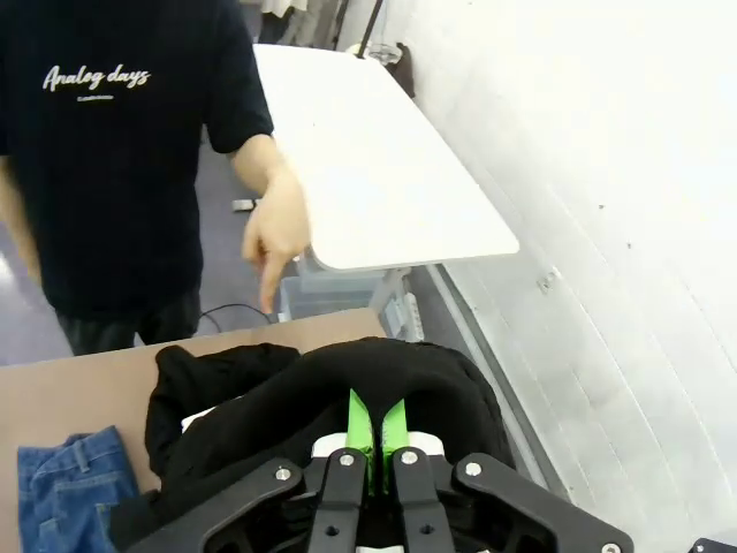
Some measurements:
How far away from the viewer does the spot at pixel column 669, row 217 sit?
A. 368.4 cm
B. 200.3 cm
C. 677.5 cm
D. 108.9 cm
D

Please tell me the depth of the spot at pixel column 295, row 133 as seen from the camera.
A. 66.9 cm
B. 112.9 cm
B

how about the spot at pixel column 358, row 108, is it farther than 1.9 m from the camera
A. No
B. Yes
A

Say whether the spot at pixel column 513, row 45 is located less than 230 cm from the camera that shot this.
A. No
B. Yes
B

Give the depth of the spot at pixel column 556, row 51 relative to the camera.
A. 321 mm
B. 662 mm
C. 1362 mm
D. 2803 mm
C

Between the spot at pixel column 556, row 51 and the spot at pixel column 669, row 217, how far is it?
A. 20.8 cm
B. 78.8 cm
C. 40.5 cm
B

